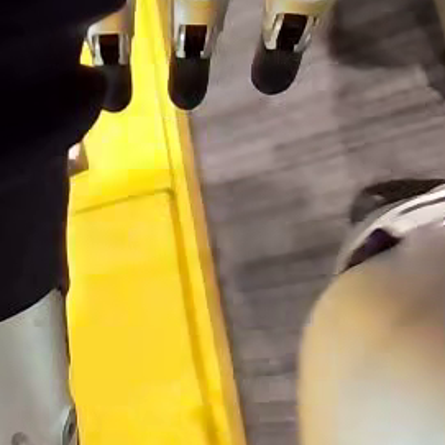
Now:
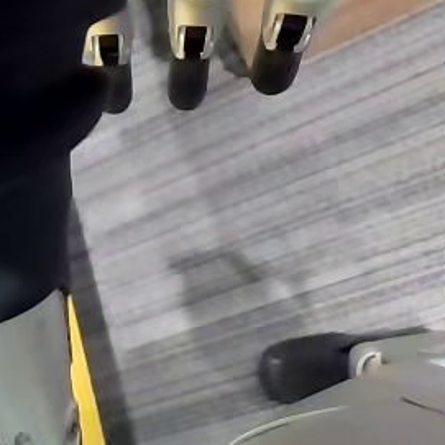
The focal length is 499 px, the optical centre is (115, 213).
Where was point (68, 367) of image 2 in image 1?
on the gripper
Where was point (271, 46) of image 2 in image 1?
on the gripper
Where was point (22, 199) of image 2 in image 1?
on the gripper
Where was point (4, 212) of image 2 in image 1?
on the gripper
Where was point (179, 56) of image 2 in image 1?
on the gripper
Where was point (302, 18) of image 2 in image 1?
on the gripper
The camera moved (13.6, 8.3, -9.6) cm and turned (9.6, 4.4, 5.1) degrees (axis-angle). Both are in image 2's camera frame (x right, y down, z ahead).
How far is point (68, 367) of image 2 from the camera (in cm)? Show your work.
Match in image 1: it moves with the camera, so can't triangulate
Depth ≈ 8.1 cm
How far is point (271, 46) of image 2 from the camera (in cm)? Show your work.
Match in image 1: it moves with the camera, so can't triangulate
Depth ≈ 15.5 cm
